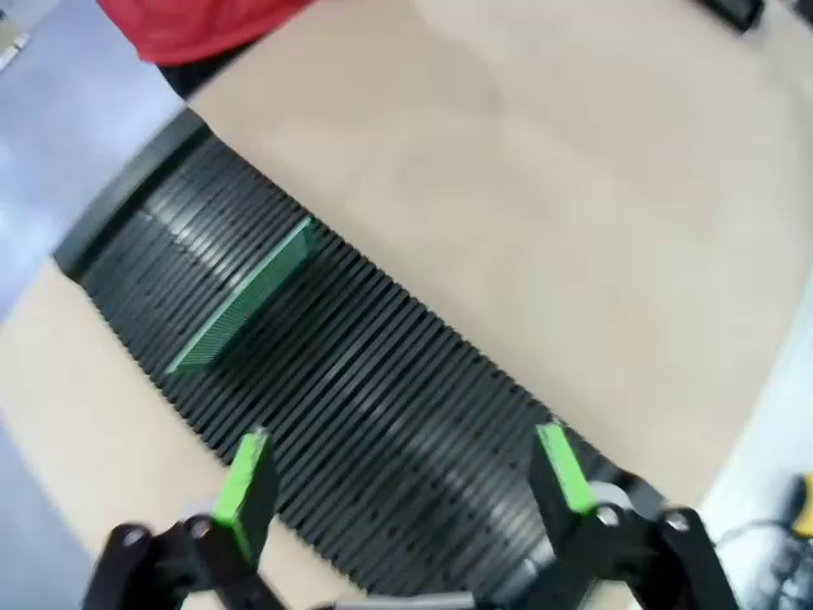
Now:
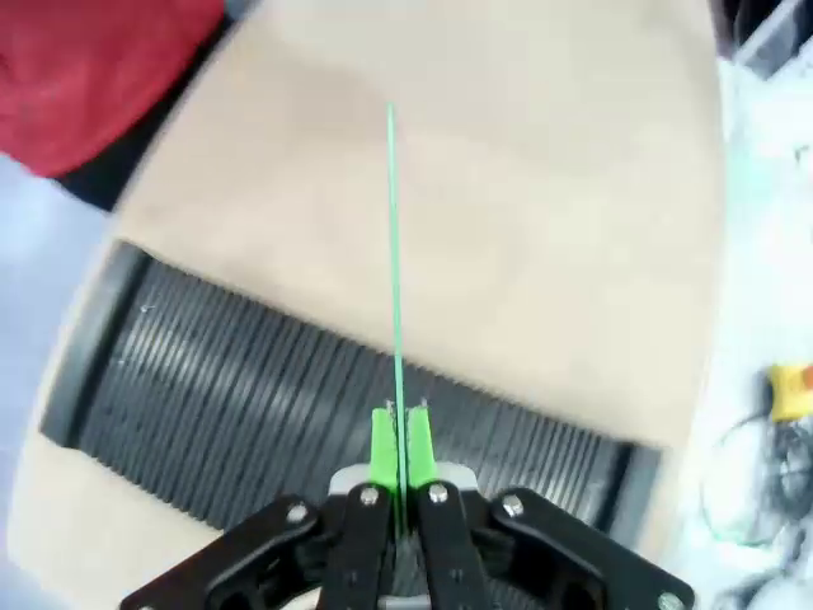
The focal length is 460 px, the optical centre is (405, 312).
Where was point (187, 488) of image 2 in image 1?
[157, 352]
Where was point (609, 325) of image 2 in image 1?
[650, 347]
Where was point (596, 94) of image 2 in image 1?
[705, 116]
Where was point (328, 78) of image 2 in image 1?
[439, 25]
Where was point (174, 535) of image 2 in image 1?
[130, 398]
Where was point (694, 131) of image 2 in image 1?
[798, 187]
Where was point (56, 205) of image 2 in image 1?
[170, 106]
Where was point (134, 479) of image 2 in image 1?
[113, 328]
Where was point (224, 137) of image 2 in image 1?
[322, 51]
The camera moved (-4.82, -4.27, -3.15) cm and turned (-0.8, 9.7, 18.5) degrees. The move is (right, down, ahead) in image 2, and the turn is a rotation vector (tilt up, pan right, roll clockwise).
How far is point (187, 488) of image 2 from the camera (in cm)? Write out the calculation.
Match in image 1: (157, 352)
Lens distortion: too large to triangulate
Depth by eye ≈ 30.4 cm
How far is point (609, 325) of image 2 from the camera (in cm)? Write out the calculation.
Match in image 1: (650, 347)
Lens distortion: too large to triangulate
Depth by eye ≈ 38.3 cm
